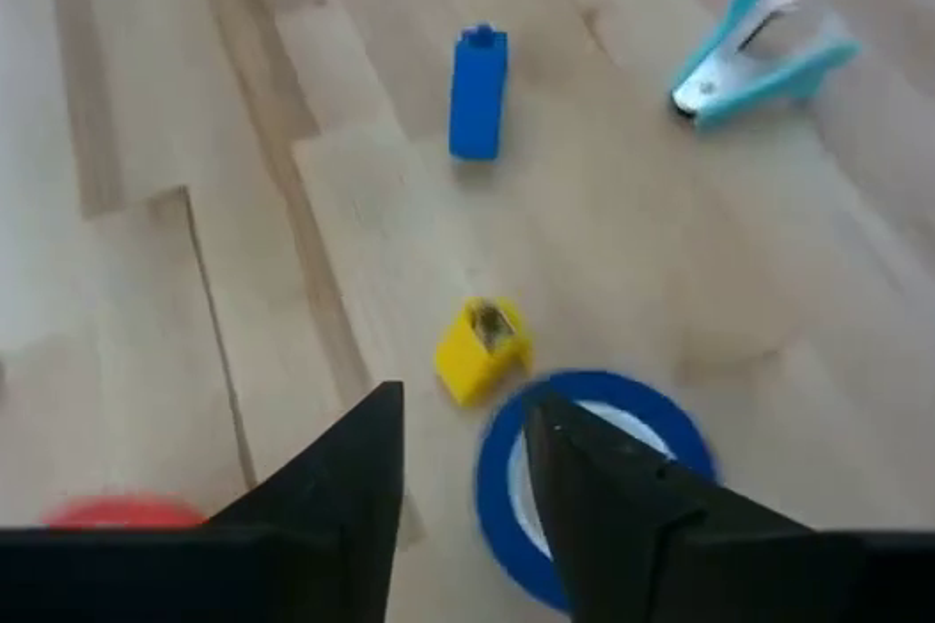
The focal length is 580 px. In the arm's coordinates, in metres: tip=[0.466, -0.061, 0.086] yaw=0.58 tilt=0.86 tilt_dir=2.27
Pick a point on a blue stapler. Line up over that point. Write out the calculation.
Blue stapler: pixel (733, 78)
Spot straight below the gripper: (477, 466)
Error right in the image ≈ 0.098 m
Error up in the image ≈ 0.131 m
Image right, in the arm's axes = (cos(yaw), sin(yaw)) = (cos(0.58), sin(0.58)) = (0.836, 0.548)
Image up, in the arm's axes = (-sin(yaw), cos(yaw)) = (-0.548, 0.836)
Move = error right × image right + error up × image up = 0.098 × (0.836, 0.548) + 0.131 × (-0.548, 0.836) = (0.010, 0.163) m
Goal = tip + move = (0.466, -0.061) + (0.010, 0.163) = (0.476, 0.102) m
Distance to move = √(0.010² + 0.163²) = 0.163 m
Lined up before moving (within 0.02 m)? 0.163 ≥ 0.02, so no
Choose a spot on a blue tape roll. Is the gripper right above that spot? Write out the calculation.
Blue tape roll: pixel (607, 389)
Spot straight below the gripper: (477, 466)
Error right in the image ≈ 0.036 m
Error up in the image ≈ 0.018 m
Image right, in the arm's axes = (cos(yaw), sin(yaw)) = (cos(0.58), sin(0.58)) = (0.836, 0.548)
Image up, in the arm's axes = (-sin(yaw), cos(yaw)) = (-0.548, 0.836)
Move = error right × image right + error up × image up = 0.036 × (0.836, 0.548) + 0.018 × (-0.548, 0.836) = (0.020, 0.035) m
Goal = tip + move = (0.466, -0.061) + (0.020, 0.035) = (0.486, -0.026) m
Distance to move = √(0.020² + 0.035²) = 0.040 m
Lined up (within 0.02 m)? 0.040 ≥ 0.02, so no
